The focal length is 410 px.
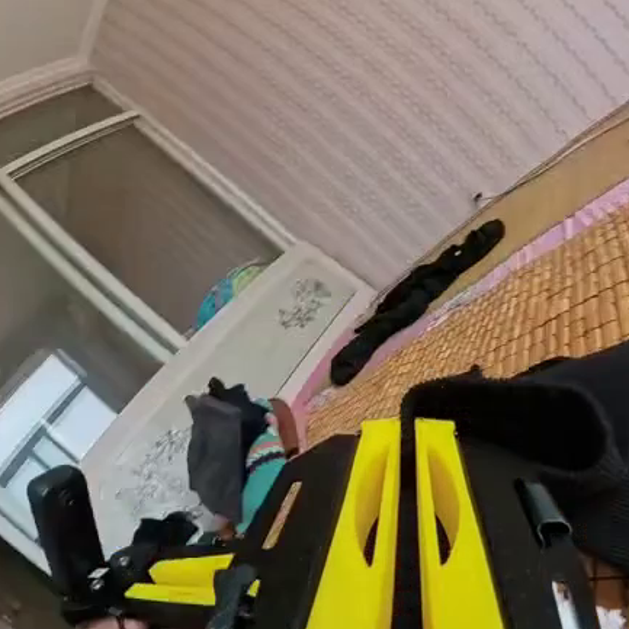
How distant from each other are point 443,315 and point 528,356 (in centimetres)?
42.6

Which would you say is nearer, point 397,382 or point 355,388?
point 397,382

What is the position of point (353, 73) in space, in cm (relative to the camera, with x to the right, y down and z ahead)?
(10.9, -96.2, 151.8)

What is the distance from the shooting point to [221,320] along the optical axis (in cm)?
158.9

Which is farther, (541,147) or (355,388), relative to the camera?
(541,147)

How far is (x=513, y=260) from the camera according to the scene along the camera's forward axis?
76.8cm

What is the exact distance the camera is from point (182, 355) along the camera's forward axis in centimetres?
144.4

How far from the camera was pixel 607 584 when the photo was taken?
0.506 ft

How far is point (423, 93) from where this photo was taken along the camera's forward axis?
1.44 meters

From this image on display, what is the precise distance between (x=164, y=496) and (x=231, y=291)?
0.97 m

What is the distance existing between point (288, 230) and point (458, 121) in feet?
3.06

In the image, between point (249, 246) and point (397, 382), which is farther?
point (249, 246)

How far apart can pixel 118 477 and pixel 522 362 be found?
1178 mm

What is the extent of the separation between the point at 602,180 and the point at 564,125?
74.2cm

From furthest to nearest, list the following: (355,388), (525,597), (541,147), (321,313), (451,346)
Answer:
(321,313) > (541,147) > (355,388) > (451,346) > (525,597)

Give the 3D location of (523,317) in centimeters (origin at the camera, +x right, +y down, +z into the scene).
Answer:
(29.5, -0.6, 53.5)

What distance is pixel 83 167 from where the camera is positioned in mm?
1881

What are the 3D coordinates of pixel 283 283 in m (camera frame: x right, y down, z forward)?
(-0.135, -0.134, 1.812)

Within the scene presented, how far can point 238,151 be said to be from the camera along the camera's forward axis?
191.5cm

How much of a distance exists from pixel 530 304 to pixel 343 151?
4.422 ft

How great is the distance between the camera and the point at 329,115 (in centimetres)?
164.9

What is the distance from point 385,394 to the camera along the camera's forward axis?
770 mm

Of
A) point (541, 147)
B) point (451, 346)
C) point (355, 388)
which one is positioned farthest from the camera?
point (541, 147)
